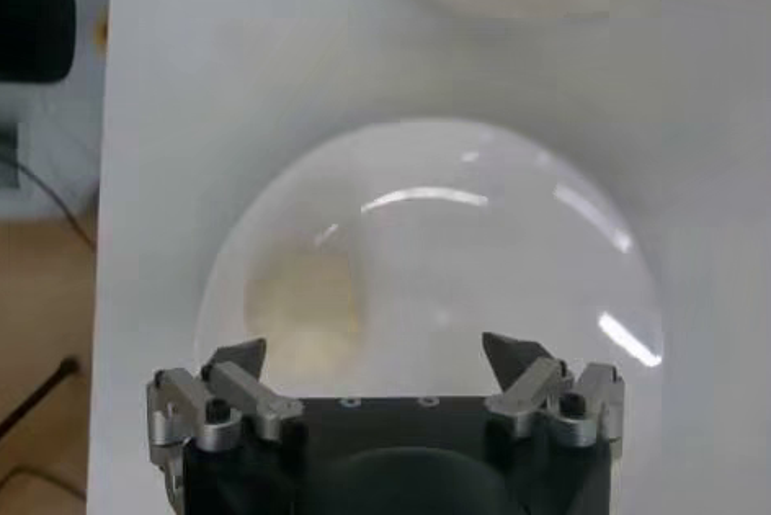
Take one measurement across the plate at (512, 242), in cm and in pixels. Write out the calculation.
True size: about 28.6 cm
Edge pixels: (228, 237), (655, 295)
Size in the image = sqrt((655 - 228)^2 + (295 - 237)^2) = 431 px
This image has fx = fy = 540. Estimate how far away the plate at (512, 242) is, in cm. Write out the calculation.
Distance = focal length * true size / size in the image = 540 * 28.6 / 431 = 35.8 cm
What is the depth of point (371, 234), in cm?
36.3
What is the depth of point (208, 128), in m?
0.369
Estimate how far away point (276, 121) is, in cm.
37.1
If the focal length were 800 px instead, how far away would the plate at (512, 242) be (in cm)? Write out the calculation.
Distance = focal length * true size / size in the image = 800 * 28.6 / 431 = 53.1 cm
